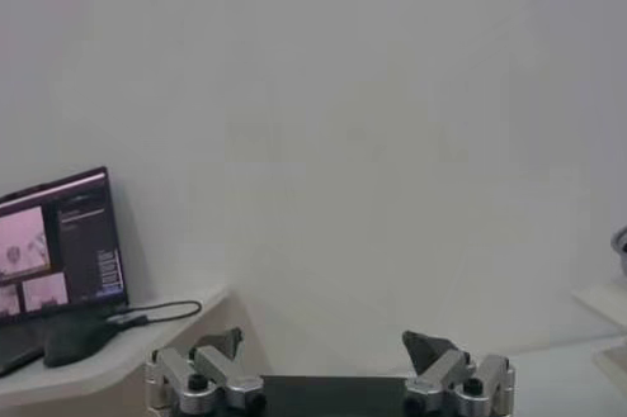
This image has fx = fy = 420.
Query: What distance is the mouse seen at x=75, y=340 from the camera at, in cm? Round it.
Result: 48 cm
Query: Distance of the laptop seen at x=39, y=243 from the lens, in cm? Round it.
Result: 77 cm
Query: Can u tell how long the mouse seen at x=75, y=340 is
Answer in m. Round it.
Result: 0.10 m
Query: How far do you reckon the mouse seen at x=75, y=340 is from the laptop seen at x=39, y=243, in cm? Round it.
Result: 38 cm
